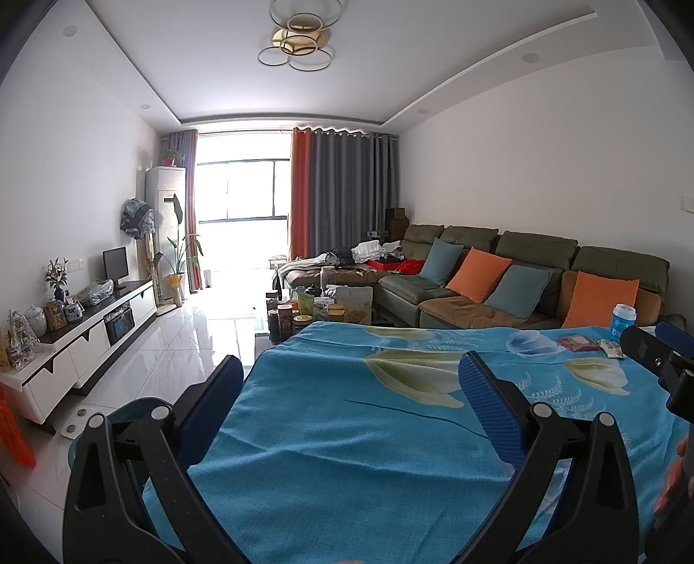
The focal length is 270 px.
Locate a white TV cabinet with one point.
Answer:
(78,339)

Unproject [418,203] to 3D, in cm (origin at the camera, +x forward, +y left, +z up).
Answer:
(333.1, -89.6, 100.3)

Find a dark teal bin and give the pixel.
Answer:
(126, 412)

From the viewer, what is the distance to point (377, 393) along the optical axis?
27.4 centimetres

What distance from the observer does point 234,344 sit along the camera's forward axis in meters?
1.93

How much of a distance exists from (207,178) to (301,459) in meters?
4.03

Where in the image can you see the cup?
[623,321]

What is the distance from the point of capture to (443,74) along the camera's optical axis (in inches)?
72.01

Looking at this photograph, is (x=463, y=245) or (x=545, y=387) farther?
(x=463, y=245)

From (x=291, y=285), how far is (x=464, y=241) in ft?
5.06

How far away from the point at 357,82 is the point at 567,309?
2.66 meters

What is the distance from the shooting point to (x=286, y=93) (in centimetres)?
233.6

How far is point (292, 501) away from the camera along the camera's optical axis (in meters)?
0.13

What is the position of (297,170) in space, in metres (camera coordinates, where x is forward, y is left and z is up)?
(3.381, 0.716, 1.491)

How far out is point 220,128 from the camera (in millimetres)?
2904

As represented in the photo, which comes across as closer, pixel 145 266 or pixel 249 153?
pixel 145 266

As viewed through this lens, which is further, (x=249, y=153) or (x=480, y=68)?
(x=249, y=153)

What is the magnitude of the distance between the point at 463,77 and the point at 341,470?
8.862 feet

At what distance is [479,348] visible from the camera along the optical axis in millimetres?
376

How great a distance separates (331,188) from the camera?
355.9cm
